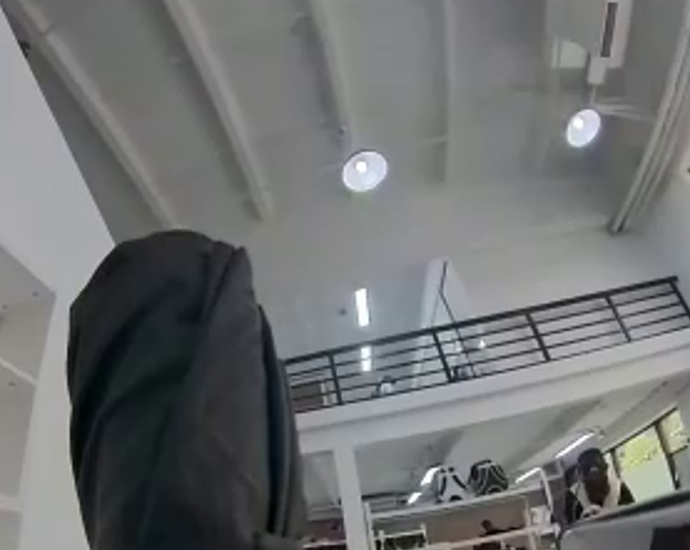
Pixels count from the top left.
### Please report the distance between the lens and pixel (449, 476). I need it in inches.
It's 156.6 inches away.

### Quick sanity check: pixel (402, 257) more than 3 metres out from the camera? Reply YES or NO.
YES

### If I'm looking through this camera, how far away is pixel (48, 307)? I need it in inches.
Maybe 31.9 inches.

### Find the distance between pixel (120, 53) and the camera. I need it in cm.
Maybe 392.1 centimetres.

